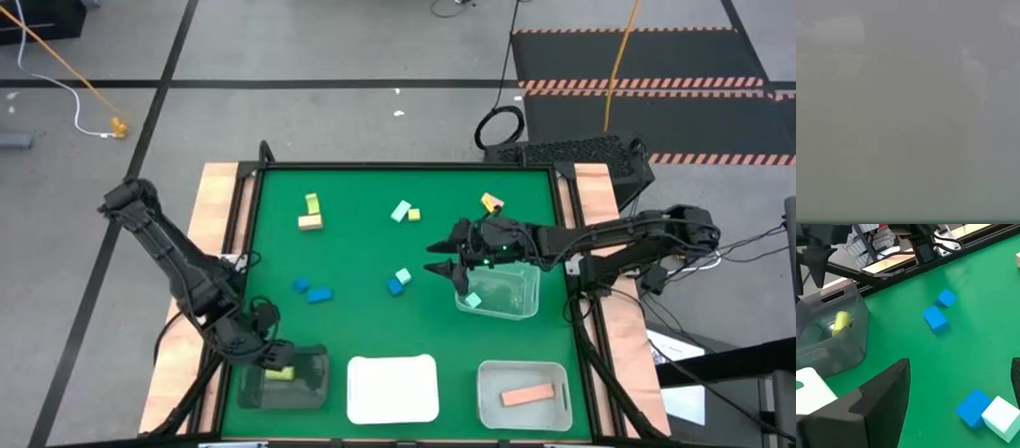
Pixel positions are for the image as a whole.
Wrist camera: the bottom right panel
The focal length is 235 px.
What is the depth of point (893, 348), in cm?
41.9
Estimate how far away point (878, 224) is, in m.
2.48
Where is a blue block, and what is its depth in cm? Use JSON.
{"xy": [976, 408], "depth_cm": 26.6}
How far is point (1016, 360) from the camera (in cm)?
10.3
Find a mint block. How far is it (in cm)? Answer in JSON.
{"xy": [1002, 418], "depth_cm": 23.9}
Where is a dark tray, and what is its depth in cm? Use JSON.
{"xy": [824, 343], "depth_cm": 36.4}
